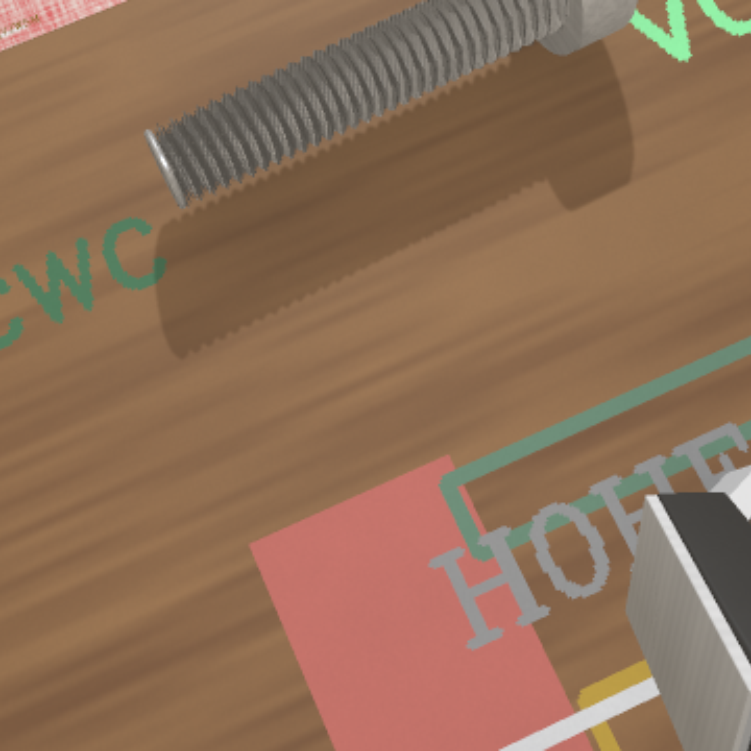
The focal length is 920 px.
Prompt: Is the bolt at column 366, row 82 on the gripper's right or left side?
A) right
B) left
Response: A) right

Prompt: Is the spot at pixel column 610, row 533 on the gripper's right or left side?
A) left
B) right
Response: B) right

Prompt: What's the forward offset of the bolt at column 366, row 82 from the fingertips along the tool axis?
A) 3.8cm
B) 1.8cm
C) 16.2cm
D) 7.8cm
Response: D) 7.8cm

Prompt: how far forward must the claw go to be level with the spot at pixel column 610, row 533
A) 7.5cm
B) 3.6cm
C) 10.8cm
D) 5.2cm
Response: B) 3.6cm

